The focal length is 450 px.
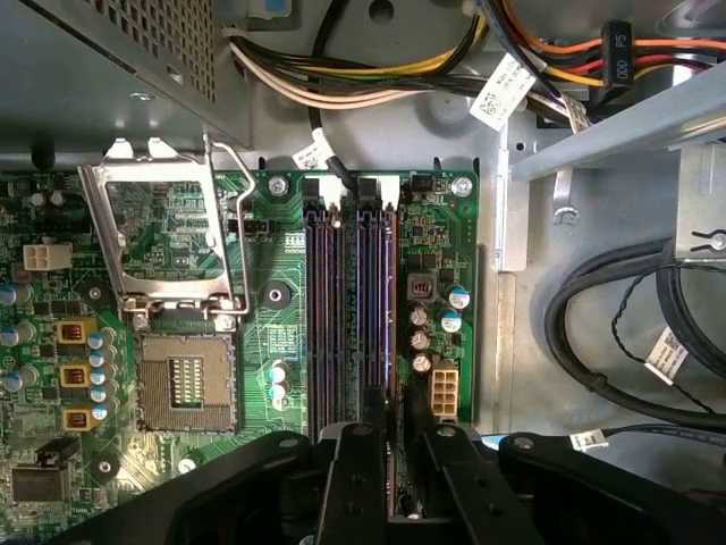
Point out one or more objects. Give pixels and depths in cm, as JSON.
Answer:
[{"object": "empty processor socket", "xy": [183, 380], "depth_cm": 18.5}]

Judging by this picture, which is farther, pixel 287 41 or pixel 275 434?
pixel 287 41

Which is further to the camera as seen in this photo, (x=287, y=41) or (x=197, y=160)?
(x=287, y=41)

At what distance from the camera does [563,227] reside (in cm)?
19.0

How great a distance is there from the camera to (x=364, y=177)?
170 mm

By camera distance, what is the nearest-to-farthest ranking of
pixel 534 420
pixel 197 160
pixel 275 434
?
pixel 275 434
pixel 197 160
pixel 534 420

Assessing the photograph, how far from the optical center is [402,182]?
0.173m

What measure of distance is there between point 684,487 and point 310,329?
18.1cm

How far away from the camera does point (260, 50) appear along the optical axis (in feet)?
0.523

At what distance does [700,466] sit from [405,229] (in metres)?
0.168

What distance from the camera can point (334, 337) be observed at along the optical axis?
0.177m

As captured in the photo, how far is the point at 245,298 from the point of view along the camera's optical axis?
0.586 ft

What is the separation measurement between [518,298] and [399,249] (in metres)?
0.060

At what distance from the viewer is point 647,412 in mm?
179

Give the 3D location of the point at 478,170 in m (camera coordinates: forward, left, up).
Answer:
(0.182, -0.047, 0.044)

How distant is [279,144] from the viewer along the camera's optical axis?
7.25 inches

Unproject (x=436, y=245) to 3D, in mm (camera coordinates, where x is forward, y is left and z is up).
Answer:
(178, -29, 13)

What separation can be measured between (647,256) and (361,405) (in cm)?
12.9
